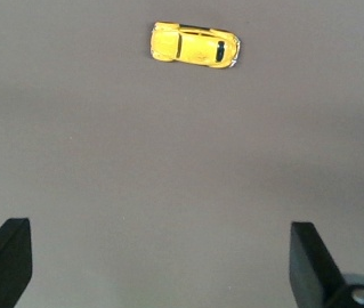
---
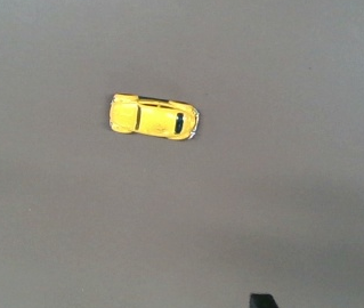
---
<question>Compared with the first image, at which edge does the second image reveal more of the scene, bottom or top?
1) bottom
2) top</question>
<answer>2</answer>
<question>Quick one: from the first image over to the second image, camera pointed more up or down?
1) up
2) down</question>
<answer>1</answer>
